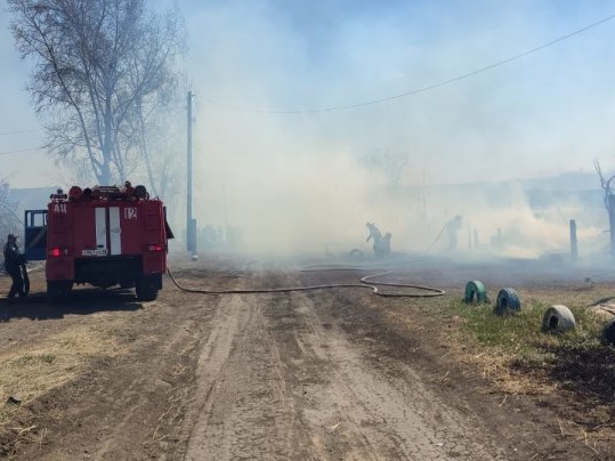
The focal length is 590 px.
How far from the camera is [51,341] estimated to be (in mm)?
9100

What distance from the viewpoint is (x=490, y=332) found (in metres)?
8.71

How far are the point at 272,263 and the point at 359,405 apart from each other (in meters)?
21.2

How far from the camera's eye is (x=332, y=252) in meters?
33.8

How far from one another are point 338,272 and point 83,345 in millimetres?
13165

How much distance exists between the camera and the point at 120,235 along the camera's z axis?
13817 mm

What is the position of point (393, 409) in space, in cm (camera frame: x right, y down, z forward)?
(85, 177, 585)

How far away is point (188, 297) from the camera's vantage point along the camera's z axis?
15418 mm

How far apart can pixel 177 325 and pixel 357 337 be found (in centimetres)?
359

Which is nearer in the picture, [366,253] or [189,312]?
[189,312]

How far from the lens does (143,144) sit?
38.7m

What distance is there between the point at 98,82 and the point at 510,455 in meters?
32.7

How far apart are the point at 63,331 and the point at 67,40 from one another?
25.5 metres

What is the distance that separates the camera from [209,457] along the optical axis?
466cm

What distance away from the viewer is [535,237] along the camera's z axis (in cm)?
3872

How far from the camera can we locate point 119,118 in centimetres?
3491

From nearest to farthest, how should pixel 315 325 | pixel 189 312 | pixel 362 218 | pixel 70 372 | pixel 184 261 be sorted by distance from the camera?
pixel 70 372 < pixel 315 325 < pixel 189 312 < pixel 184 261 < pixel 362 218

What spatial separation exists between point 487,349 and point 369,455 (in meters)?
3.68

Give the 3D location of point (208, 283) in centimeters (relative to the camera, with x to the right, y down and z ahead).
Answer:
(-312, 167, 1840)

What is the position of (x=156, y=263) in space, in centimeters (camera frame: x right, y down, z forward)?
(-362, 78, 1407)

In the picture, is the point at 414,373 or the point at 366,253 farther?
the point at 366,253

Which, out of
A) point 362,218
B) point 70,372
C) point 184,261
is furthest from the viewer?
point 362,218

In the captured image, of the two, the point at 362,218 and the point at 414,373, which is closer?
the point at 414,373
